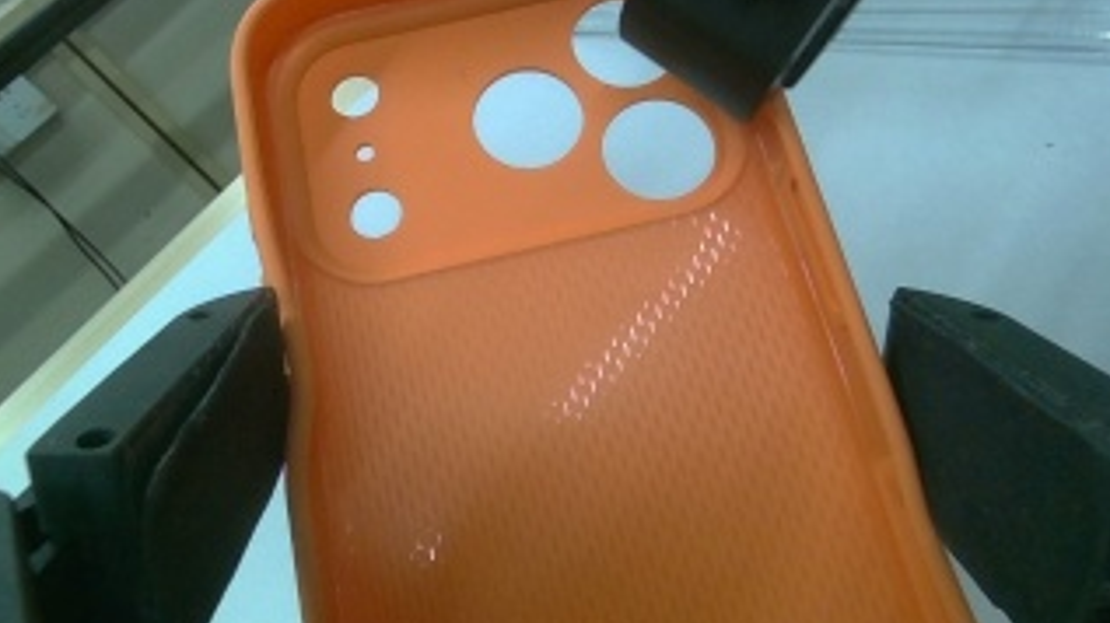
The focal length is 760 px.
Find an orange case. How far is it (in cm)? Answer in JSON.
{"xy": [607, 505], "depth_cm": 8.9}
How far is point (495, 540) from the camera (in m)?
0.089
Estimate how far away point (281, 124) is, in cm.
10.4
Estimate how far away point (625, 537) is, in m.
0.088
